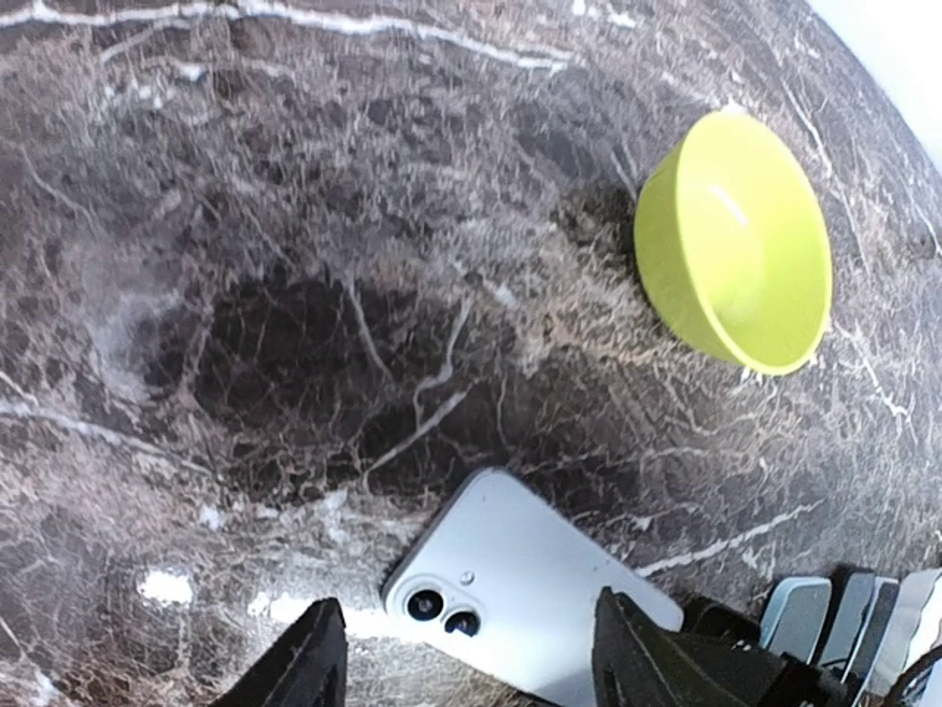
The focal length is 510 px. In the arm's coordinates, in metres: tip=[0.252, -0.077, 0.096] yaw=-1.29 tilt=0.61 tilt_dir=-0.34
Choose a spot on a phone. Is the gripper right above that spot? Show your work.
Phone: at (498, 588)
Where the gripper would land: (379, 525)
Offset right in the picture ≈ 0.043 m
Offset up in the picture ≈ -0.029 m
Picture right, in the arm's axes = (cos(yaw), sin(yaw)) = (cos(-1.29), sin(-1.29)) = (0.277, -0.961)
Picture up, in the arm's axes = (-sin(yaw), cos(yaw)) = (0.961, 0.277)
Move = offset right · picture right + offset up · picture up = 0.043 · (0.277, -0.961) + (-0.029) · (0.961, 0.277) = (-0.016, -0.049) m
Target = tip + move = (0.252, -0.077) + (-0.016, -0.049) = (0.236, -0.126) m
Distance to move = √((-0.016)² + (-0.049)²) = 0.052 m
Lined up (within 0.02 m)? 0.052 ≥ 0.02, so no
